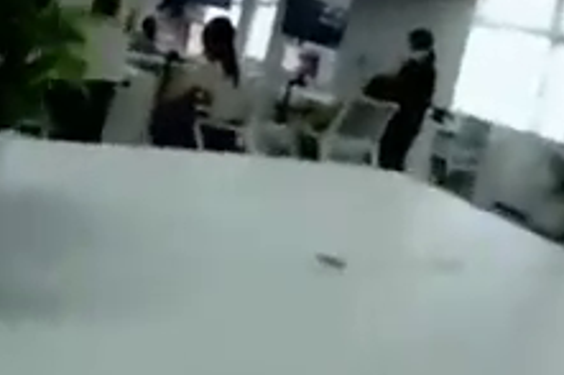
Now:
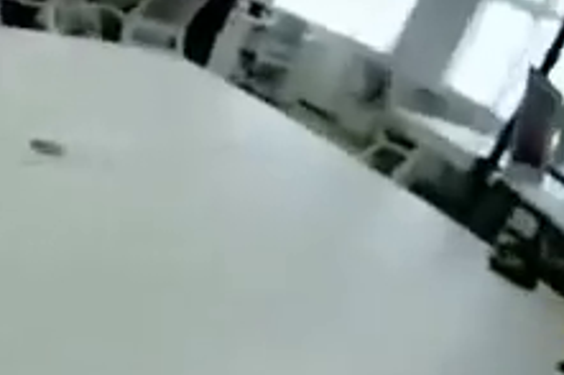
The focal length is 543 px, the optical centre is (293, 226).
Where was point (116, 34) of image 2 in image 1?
[314, 153]
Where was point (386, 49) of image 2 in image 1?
out of view
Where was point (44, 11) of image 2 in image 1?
[243, 135]
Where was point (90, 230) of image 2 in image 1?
[389, 325]
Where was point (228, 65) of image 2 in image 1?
[426, 173]
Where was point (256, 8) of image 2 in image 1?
[439, 115]
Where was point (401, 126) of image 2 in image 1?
out of view
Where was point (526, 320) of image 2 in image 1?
out of view
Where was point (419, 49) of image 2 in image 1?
out of view
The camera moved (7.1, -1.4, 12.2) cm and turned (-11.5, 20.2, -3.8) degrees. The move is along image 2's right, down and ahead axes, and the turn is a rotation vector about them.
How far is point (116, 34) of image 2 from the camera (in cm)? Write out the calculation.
In image 1: (314, 153)
Lens distortion: too large to triangulate
Depth: about 305.6 cm
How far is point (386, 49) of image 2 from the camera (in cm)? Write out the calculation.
In image 1: out of view, so can't triangulate
Depth: about 492.0 cm
